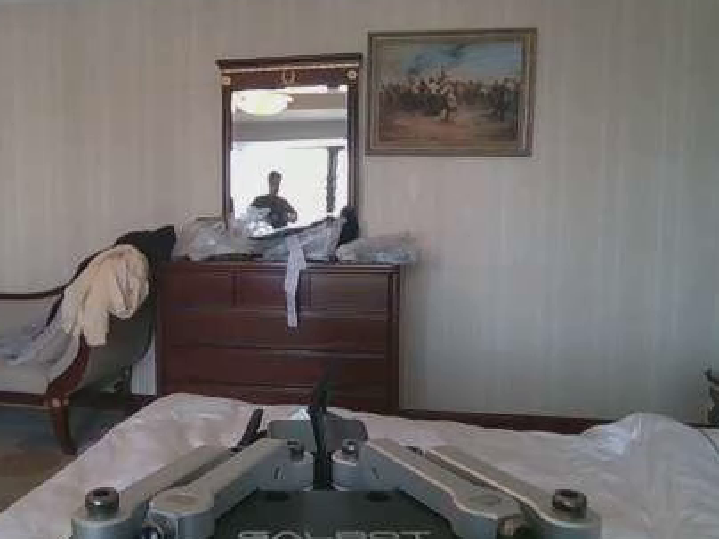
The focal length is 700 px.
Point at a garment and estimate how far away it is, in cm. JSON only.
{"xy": [113, 287], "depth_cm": 310.2}
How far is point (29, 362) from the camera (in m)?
3.311
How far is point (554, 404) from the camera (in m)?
3.496
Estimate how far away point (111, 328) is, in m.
3.232
